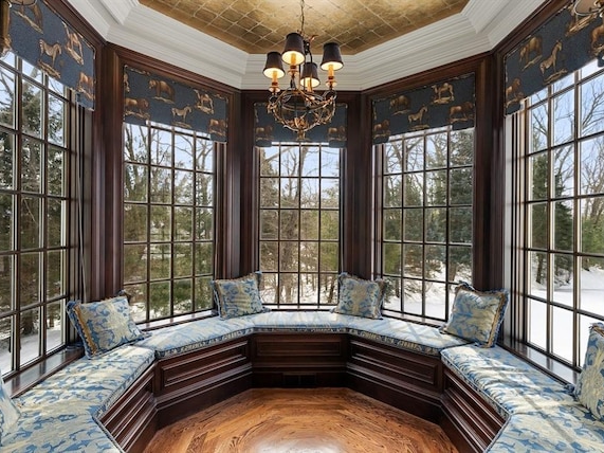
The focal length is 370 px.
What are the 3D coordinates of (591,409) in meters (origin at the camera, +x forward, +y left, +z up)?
(1.79, -1.42, -0.89)

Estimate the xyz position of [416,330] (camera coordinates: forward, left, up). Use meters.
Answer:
(3.13, -0.97, -0.89)

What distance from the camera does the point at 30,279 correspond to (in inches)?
92.7

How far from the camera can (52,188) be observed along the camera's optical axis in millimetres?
2569

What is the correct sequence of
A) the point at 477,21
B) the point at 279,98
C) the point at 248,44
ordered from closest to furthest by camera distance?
the point at 279,98 < the point at 477,21 < the point at 248,44

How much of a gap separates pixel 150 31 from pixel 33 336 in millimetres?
2418

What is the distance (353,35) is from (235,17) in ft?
3.39

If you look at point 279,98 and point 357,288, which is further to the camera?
point 357,288

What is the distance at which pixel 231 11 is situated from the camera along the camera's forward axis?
2.91 m

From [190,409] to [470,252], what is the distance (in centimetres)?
263

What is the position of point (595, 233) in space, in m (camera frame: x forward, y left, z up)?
(2.18, -1.75, -0.04)

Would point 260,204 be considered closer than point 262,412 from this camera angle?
No

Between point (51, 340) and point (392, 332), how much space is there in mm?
2558

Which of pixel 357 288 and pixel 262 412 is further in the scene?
pixel 357 288

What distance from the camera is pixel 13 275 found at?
7.24 feet

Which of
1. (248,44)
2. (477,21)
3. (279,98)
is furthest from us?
(248,44)

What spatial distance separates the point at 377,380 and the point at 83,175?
2.88m

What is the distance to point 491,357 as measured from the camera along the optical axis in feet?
8.34

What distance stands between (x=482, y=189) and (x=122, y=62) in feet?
10.3

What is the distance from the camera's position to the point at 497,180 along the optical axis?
116 inches

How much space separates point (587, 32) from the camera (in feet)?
6.71

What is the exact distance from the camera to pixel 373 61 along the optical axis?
11.6 feet

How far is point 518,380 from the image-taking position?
7.18 feet
